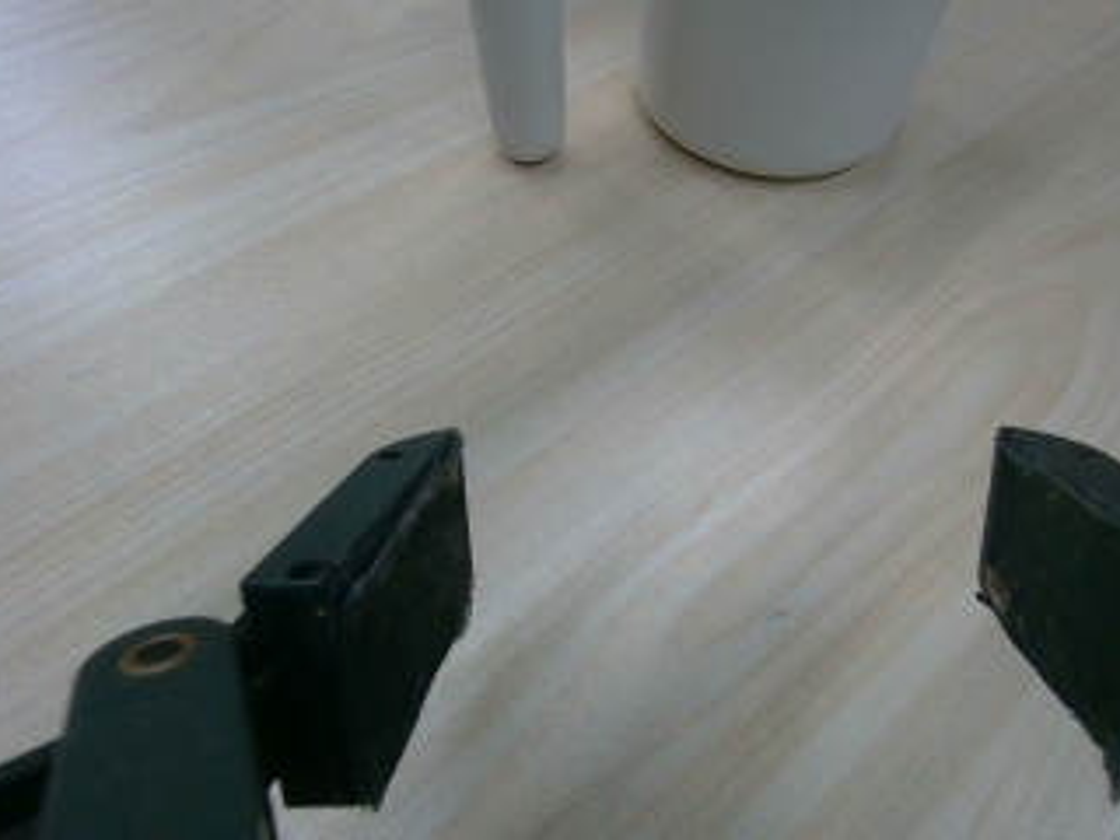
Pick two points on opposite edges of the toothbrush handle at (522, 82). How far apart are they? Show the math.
Real span ≈ 1.7 cm
Endpoints: (484, 82), (561, 82)
Apparent span = 561 − 484 = 77 px
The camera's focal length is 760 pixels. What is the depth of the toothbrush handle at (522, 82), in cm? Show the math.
Depth = focal length × real span / apparent span = 760 × 1.7 / 77 = 16.8 cm
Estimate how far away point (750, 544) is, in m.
0.136
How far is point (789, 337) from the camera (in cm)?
16.4
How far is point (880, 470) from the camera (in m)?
0.147
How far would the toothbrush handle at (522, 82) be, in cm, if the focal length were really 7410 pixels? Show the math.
Depth = focal length × real span / apparent span = 7410 × 1.7 / 77 = 163.6 cm
